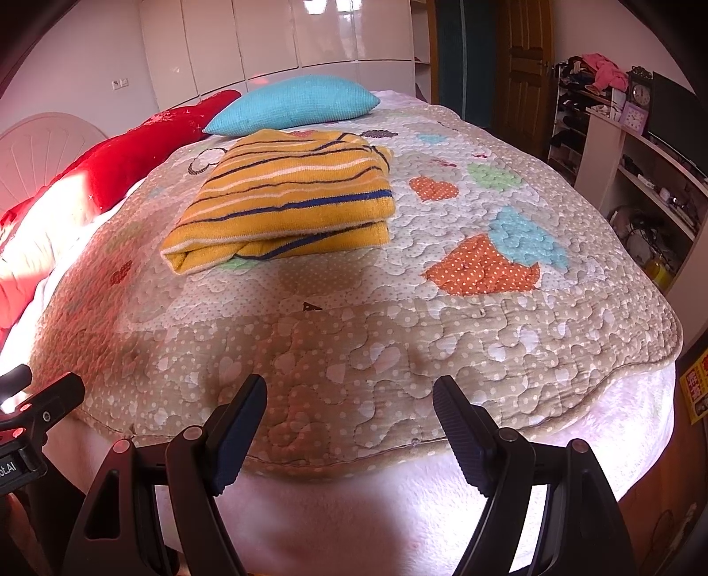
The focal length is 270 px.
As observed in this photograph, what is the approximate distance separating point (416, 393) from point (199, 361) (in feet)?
0.451

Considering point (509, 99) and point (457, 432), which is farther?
point (509, 99)

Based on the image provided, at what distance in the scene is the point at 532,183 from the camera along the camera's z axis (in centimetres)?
27.9

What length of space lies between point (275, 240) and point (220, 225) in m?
0.046

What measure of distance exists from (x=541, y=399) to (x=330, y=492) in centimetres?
12.7

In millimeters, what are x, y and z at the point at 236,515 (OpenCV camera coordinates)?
(-60, 111, 102)

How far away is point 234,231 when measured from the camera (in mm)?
183

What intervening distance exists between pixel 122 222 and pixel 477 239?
0.578 m

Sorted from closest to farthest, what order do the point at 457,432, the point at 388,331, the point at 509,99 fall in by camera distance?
the point at 457,432
the point at 388,331
the point at 509,99

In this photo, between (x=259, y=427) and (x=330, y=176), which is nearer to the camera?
(x=259, y=427)

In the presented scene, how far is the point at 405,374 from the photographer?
5.64 inches

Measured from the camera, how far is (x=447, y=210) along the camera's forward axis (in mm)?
246

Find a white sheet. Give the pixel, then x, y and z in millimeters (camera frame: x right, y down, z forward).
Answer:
(398, 501), at (23, 95, 105)

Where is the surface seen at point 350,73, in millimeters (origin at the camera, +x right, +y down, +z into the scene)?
(6, -1708, 1470)

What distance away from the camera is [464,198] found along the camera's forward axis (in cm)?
25.9

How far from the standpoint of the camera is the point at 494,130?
2292mm

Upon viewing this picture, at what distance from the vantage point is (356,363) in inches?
5.97

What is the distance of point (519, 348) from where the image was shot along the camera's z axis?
0.471ft
